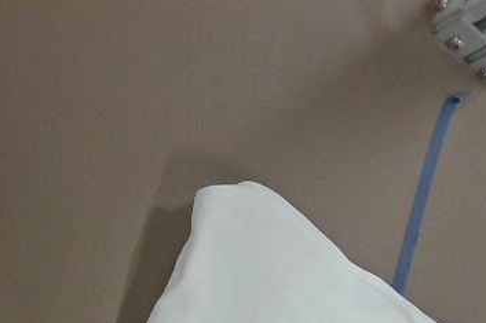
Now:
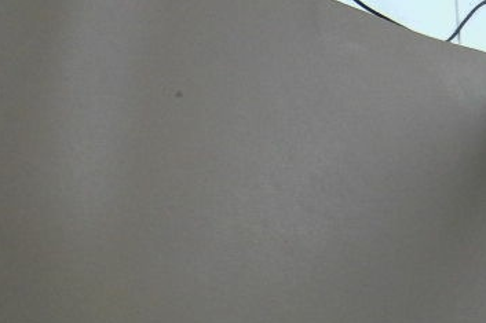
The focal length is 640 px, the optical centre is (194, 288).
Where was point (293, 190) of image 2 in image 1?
[117, 14]
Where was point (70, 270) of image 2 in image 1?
out of view
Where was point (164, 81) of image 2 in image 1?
out of view
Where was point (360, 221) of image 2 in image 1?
[184, 77]
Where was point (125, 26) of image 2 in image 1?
out of view
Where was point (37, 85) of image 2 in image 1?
out of view
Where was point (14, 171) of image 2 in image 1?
out of view
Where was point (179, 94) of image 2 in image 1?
out of view
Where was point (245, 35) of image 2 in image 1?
out of view
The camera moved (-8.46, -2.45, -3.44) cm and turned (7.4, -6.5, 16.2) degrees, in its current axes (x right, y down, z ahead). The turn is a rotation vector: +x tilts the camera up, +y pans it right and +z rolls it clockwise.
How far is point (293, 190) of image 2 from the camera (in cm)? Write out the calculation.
Same point in image 1: (117, 14)
Lens distortion: small
With the camera's turn undone = (117, 14) rotated by (-7.4, 6.5, -16.2) degrees = (133, 129)
Parallax in x = 133 - 293 = -160 px
Pixels from centre = 133 - 194 = -61 px
Depth = (focal length · move right - pixels from centre · move ahead) / parallax = (640 · (-8.46) - (-61) · (-3.44)) / (-160) = (-5414.4 - 209.84) / (-160) = -5624.24 / (-160) = 35.2 cm
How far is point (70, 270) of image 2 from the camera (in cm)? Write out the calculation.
Same point in image 1: out of view, so can't triangulate
Depth by eye ≈ 29.1 cm
